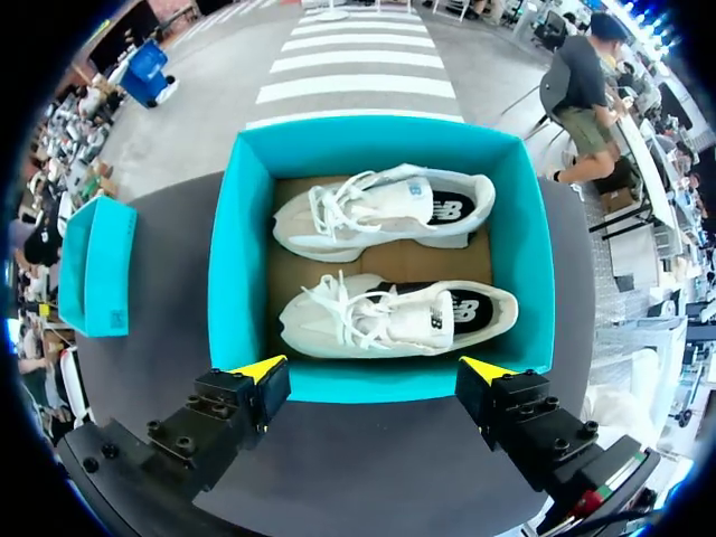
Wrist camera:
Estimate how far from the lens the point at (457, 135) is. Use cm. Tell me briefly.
It's 24.5 cm away.

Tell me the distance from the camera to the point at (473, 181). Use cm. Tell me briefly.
Somewhere near 25.3 cm.

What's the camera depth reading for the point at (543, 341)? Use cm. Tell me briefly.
It's roughly 21.8 cm from the lens.

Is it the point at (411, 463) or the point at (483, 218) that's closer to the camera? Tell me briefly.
I'd say the point at (483, 218).

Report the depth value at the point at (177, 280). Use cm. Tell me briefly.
Roughly 33.0 cm from the viewpoint.

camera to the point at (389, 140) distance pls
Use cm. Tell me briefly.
Estimated at 26.2 cm.

